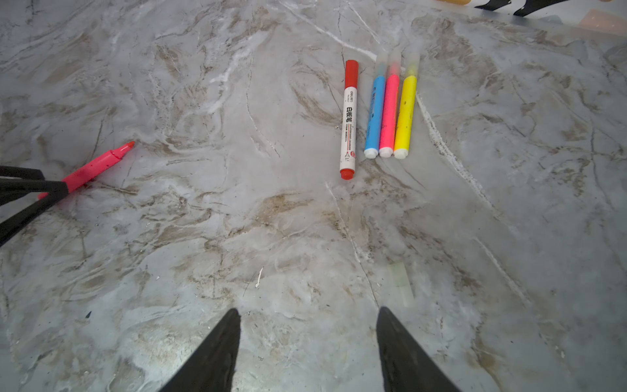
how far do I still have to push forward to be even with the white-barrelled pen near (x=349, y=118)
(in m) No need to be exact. 0.20
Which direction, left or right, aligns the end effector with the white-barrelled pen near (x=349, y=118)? right
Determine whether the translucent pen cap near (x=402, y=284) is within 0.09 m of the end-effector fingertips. no
